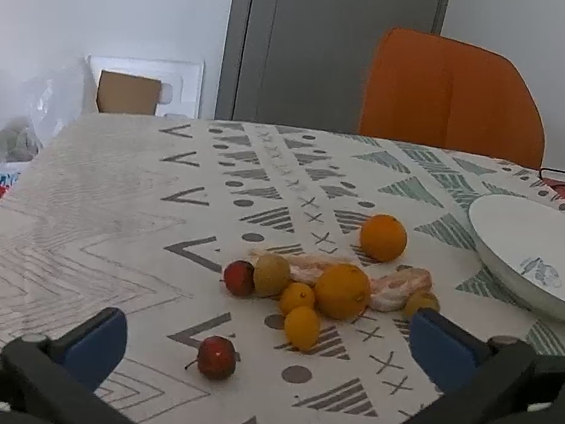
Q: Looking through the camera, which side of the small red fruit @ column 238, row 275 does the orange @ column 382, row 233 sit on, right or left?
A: Right
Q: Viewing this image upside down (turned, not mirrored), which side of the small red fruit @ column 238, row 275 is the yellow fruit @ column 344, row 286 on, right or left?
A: Left
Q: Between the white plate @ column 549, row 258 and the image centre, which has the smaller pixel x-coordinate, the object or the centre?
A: The centre
